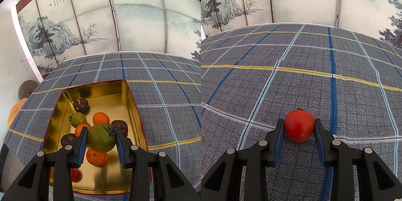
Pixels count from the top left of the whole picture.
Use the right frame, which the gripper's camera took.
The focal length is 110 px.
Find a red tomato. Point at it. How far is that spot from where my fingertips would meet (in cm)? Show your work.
Where the fingertips would meet: at (299, 124), depth: about 12.9 cm
Red tomato: at (299, 126), depth: about 10.1 cm
Forward = object depth - fingertip depth = 10.1 - 12.9 = -2.8 cm
Right of the fingertips: about 0.0 cm
Down from the fingertips: about -0.6 cm
Distance = sqrt(forward^2 + right^2 + down^2) = sqrt((-2.8)^2 + 0.0^2 + (-0.6)^2) = 2.9 cm
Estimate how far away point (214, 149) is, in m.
0.102
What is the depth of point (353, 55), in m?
0.234
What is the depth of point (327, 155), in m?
0.068
